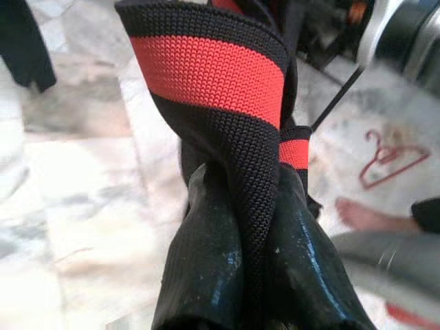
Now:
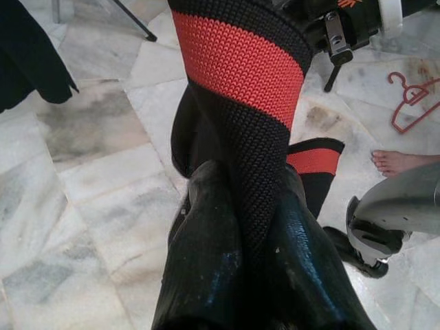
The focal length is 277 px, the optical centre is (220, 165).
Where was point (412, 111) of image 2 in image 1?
[381, 169]
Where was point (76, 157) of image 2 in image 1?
[50, 132]
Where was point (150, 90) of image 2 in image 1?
[144, 85]
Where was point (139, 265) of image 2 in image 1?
[89, 258]
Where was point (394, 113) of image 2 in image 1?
[365, 168]
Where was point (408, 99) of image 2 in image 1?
[379, 158]
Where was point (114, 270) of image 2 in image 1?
[61, 257]
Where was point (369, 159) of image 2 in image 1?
[334, 204]
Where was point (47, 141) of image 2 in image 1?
[22, 108]
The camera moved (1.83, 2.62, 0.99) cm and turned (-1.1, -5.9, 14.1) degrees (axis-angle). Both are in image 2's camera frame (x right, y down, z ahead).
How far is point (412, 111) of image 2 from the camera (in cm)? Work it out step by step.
Match in image 1: (381, 169)
Lens distortion: small
Without the rotation = (381, 169) rotated by (1.1, 5.9, -14.1) degrees = (417, 118)
Parallax in y = 118 - 111 = 7 px, too small to triangulate
Depth ~ 89.7 cm
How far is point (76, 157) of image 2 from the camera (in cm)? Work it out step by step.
Match in image 1: (50, 132)
Lens distortion: small
Without the rotation = (50, 132) rotated by (1.1, 5.9, -14.1) degrees = (83, 165)
Parallax in y = 165 - 157 = 8 px, too small to triangulate
Depth ~ 86.3 cm
